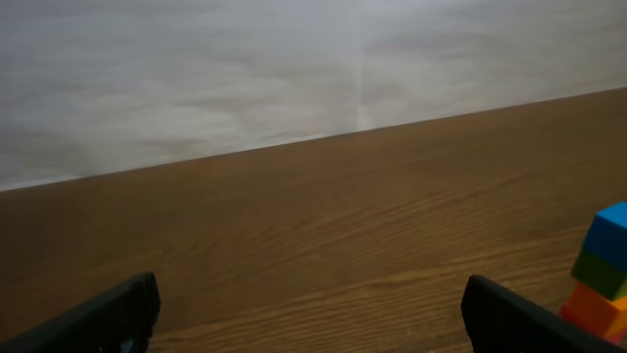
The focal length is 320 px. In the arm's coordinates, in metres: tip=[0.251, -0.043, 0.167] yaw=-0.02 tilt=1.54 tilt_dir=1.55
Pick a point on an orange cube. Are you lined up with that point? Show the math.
Orange cube: at (600, 313)
Spot straight below the gripper: below the image
Offset right in the image ≈ 0.192 m
Offset up in the image ≈ 0.096 m
Image right, in the arm's axes = (cos(yaw), sin(yaw)) = (cos(-0.02), sin(-0.02)) = (1.000, -0.020)
Image up, in the arm's axes = (-sin(yaw), cos(yaw)) = (0.020, 1.000)
Move = offset right × image right + offset up × image up = 0.192 × (1.000, -0.020) + 0.096 × (0.020, 1.000) = (0.194, 0.092) m
Target = tip + move = (0.251, -0.043) + (0.194, 0.092) = (0.445, 0.049) m
Length of the move = √(0.194² + 0.092²) = 0.215 m
Lined up (within 0.02 m)? 0.215 ≥ 0.02, so no
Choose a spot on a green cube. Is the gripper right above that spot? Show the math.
Green cube: at (595, 273)
Spot straight below the gripper: below the image
Offset right in the image ≈ 0.185 m
Offset up in the image ≈ 0.105 m
Image right, in the arm's axes = (cos(yaw), sin(yaw)) = (cos(-0.02), sin(-0.02)) = (1.000, -0.020)
Image up, in the arm's axes = (-sin(yaw), cos(yaw)) = (0.020, 1.000)
Move = offset right × image right + offset up × image up = 0.185 × (1.000, -0.020) + 0.105 × (0.020, 1.000) = (0.187, 0.101) m
Target = tip + move = (0.251, -0.043) + (0.187, 0.101) = (0.438, 0.058) m
Length of the move = √(0.187² + 0.101²) = 0.213 m
Lined up (within 0.02 m)? 0.213 ≥ 0.02, so no
